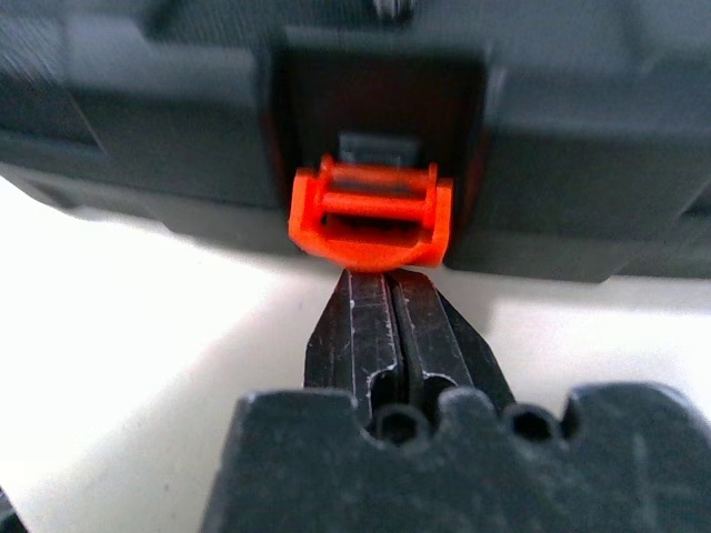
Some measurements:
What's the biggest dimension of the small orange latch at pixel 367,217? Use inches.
1 in

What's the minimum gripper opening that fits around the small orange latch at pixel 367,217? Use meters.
0.02 m

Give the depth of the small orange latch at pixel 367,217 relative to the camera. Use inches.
3 in

